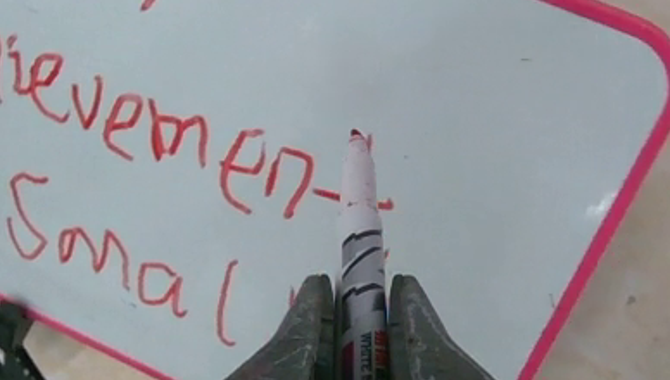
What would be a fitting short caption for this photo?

Gripper writing on a board

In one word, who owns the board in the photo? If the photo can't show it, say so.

Unknown

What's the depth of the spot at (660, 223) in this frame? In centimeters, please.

Around 43.5 centimetres

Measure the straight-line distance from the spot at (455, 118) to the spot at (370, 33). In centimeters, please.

Around 4.4 centimetres

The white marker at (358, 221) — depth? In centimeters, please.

Around 15.5 centimetres

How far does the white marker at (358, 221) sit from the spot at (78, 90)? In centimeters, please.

Around 23.0 centimetres

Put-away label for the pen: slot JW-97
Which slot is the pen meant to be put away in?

Slot JW-97

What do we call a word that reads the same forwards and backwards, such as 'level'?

A palindrome

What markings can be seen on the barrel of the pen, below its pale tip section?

Dark slanted stripes

